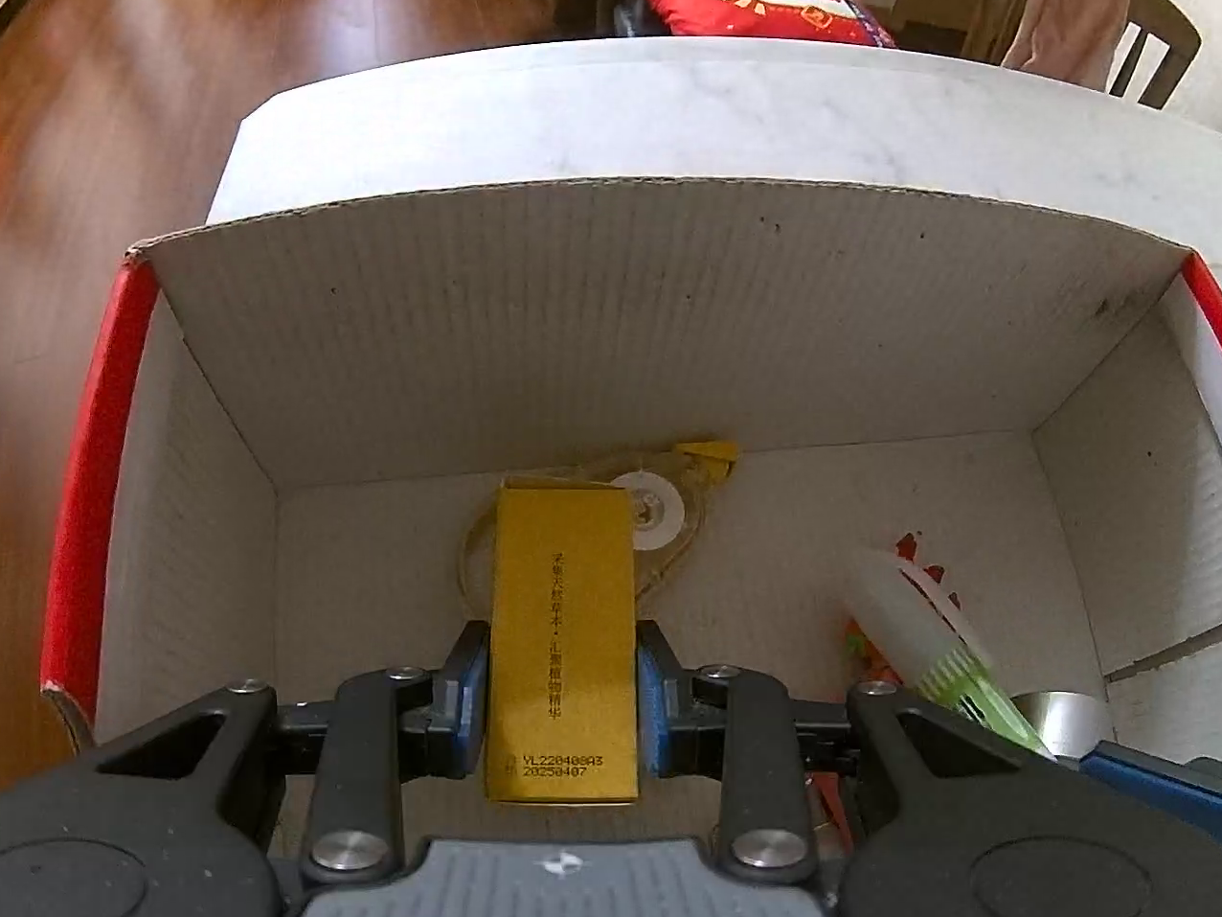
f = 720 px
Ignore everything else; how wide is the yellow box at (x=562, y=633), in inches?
I'd estimate 1.1 in.
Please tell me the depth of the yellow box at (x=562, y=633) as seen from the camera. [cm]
I'd estimate 13.5 cm.
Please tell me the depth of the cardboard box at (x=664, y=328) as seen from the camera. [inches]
Depth: 6.5 in.
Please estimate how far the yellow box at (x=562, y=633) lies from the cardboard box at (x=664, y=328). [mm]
Just about 76 mm.
